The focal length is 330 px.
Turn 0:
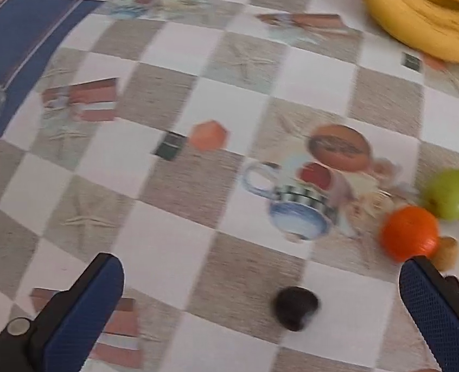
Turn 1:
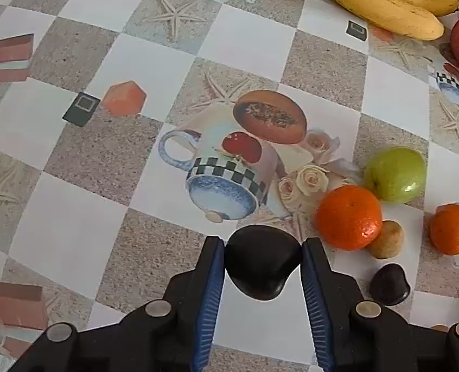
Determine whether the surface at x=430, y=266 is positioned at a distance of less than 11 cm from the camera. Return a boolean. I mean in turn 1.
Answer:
false
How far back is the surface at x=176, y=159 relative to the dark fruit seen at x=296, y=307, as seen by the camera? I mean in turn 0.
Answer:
7.0 cm
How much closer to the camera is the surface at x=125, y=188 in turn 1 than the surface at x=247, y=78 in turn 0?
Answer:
8.1 cm
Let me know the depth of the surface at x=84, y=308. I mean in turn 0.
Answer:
8.4 cm
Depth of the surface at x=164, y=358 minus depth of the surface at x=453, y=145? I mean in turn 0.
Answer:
-3.9 cm
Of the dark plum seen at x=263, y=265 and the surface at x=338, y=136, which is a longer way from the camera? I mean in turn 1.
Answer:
the surface at x=338, y=136
